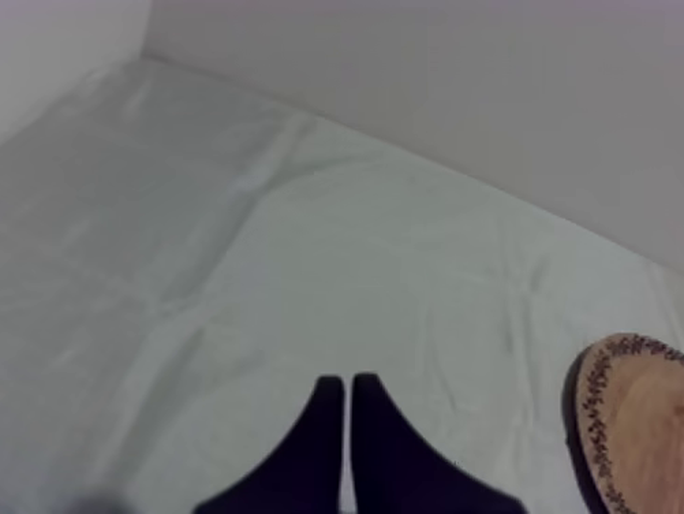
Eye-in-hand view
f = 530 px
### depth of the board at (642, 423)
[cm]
37.0 cm

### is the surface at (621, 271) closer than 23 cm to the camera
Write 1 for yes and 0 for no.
0

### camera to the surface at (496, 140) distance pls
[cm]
56.4 cm

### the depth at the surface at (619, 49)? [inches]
18.4 in

